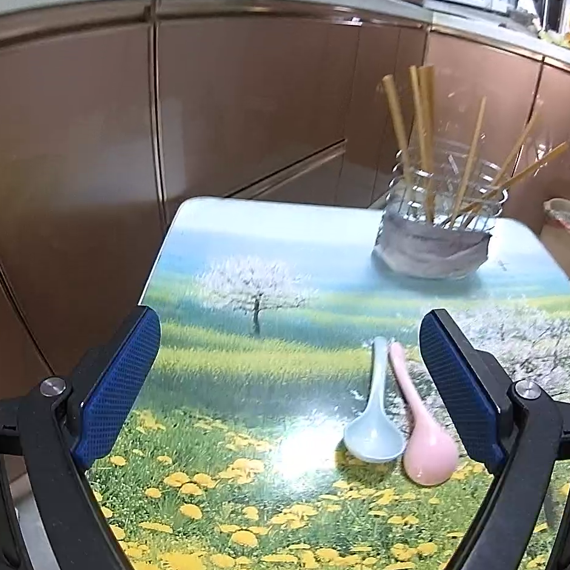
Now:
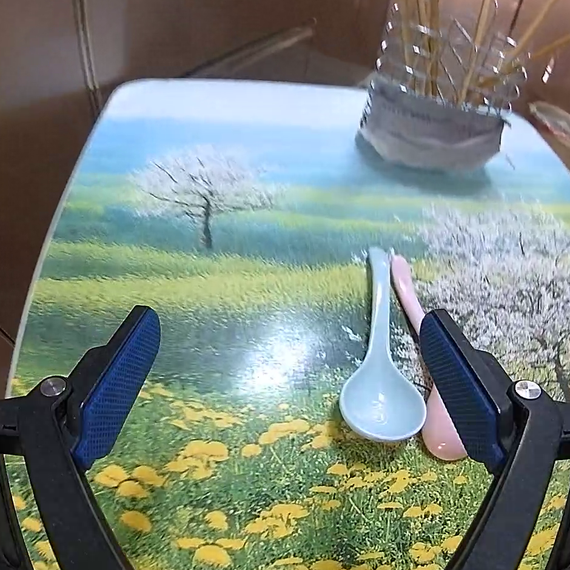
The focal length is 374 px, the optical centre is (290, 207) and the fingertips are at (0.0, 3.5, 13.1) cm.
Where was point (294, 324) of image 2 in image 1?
[316, 386]
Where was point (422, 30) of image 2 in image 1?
[419, 173]
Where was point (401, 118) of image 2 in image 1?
[404, 239]
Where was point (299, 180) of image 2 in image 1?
[326, 287]
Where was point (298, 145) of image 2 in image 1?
[326, 259]
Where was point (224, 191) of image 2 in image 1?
[269, 293]
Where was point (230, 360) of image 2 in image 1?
[269, 407]
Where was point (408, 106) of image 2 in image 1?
[410, 230]
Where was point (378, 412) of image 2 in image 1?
[370, 444]
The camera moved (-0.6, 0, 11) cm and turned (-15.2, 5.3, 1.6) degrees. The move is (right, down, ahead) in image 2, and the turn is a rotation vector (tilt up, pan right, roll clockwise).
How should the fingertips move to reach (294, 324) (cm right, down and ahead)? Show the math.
In image 1: (316, 386)
Lens distortion: too large to triangulate
Depth by eye ≈ 23.1 cm
Right of the camera ≈ 0.3 cm
Down from the camera ≈ 7.4 cm
From the fingertips = (right, down, depth) - fingertips = (0.3, 7.4, 23.1) - (0.0, 3.5, 13.1) = (0.3, 3.9, 10.0) cm
Between the fingers? no
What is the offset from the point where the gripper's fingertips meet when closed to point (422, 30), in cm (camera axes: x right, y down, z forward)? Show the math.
In image 1: (419, 173)
Lens distortion: too large to triangulate
Depth by eye ≈ 27.5 cm
Right of the camera ≈ 11.2 cm
Down from the camera ≈ -15.0 cm
From the fingertips = (right, down, depth) - fingertips = (11.2, -15.0, 27.5) - (0.0, 3.5, 13.1) = (11.2, -18.5, 14.4) cm
Between the fingers? no
